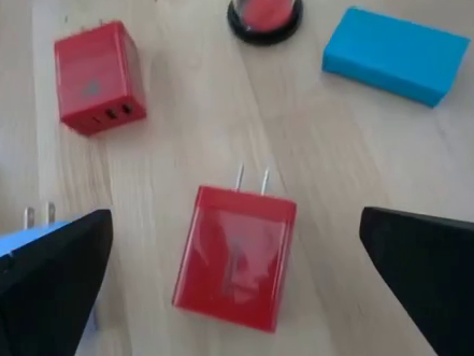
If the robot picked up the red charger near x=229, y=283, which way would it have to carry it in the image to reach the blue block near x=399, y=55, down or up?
up

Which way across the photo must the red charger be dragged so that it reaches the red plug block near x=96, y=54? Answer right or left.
left

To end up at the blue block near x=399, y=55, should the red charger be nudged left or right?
right

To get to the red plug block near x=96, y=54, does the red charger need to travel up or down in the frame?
up

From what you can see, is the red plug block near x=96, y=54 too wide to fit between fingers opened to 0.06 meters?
no

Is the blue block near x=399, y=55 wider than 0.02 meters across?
yes

